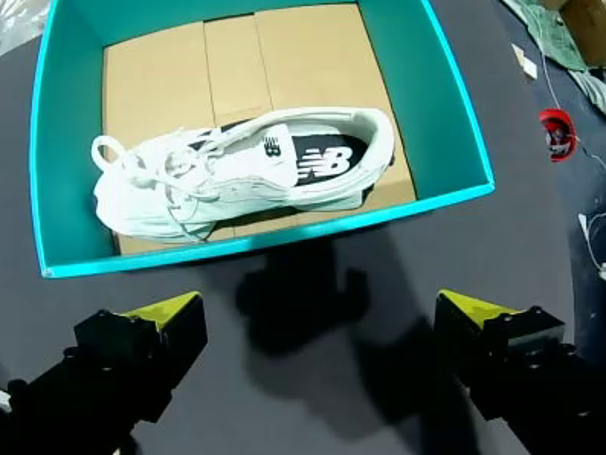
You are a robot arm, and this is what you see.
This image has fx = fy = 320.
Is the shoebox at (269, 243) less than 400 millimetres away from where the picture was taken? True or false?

True.

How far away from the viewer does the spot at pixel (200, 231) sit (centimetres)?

It's 29.0 centimetres away.

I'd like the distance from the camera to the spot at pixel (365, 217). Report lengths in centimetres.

21.4 centimetres.

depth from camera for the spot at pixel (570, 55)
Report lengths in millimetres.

It's 1284 millimetres away.

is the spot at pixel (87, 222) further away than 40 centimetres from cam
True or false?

False.

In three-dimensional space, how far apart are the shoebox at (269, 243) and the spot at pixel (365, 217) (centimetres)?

The distance is about 6.6 centimetres.

